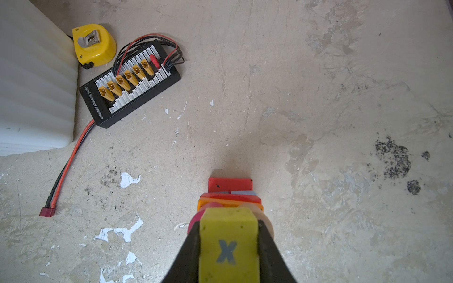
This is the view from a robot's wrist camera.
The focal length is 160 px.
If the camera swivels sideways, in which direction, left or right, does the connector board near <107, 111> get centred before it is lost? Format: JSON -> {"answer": "left"}
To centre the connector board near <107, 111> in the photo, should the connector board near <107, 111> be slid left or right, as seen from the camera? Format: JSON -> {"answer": "right"}
